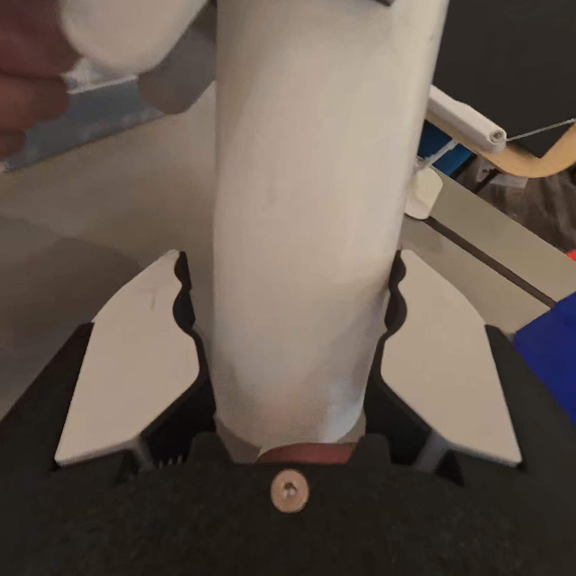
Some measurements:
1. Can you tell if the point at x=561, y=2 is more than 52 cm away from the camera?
no
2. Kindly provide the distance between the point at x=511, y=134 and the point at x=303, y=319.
about 31.9 cm
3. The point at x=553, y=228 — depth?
about 234.1 cm
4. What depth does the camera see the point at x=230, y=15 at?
about 8.2 cm
